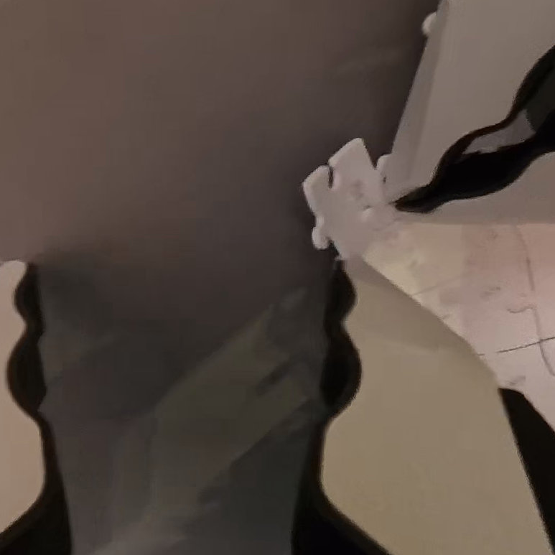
How far away does the spot at pixel (x=224, y=25) sit from the point where this was shot? (in millimetres)
It's roughly 141 mm from the lens.

How far away does the spot at pixel (x=313, y=393) sit from the point where this was shot? (in millimetres)
It's roughly 183 mm from the lens.

How far away does the spot at pixel (x=486, y=204) sit from the point where this was shot? (in millimetres)
It's roughly 134 mm from the lens.

How far away does the spot at pixel (x=273, y=406) sit from the point where this was shot? (in millimetres)
It's roughly 179 mm from the lens.

How far away does the spot at pixel (x=357, y=402) sit from the point where this was shot? (in millimetres)
It's roughly 88 mm from the lens.

How far away does the spot at pixel (x=245, y=367) sit from the point where this was shot? (in millimetres)
It's roughly 172 mm from the lens.

Work out how far the spot at pixel (x=530, y=441) is from the camera's viewpoint. (in millimetres)
About 85 mm.

